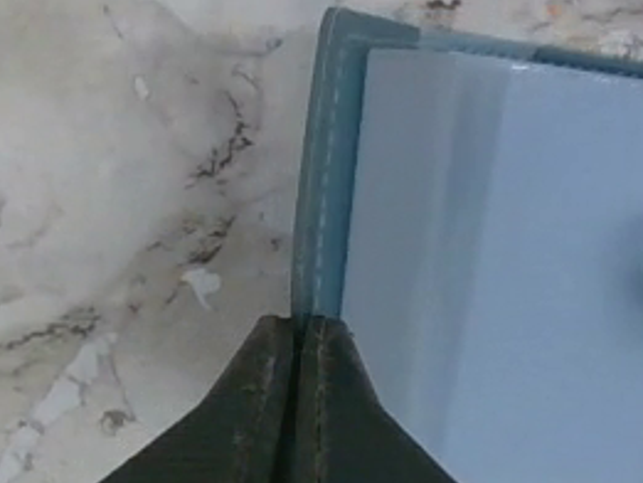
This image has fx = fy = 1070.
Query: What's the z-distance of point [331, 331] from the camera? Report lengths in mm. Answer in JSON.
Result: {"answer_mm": 134}
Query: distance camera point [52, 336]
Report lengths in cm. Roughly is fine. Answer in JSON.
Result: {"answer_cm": 23}
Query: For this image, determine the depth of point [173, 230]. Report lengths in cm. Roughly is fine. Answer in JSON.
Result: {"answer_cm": 23}
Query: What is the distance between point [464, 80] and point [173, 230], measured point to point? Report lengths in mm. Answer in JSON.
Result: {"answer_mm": 68}
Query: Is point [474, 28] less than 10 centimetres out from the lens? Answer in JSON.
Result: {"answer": false}
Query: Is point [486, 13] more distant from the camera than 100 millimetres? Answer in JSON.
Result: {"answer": true}
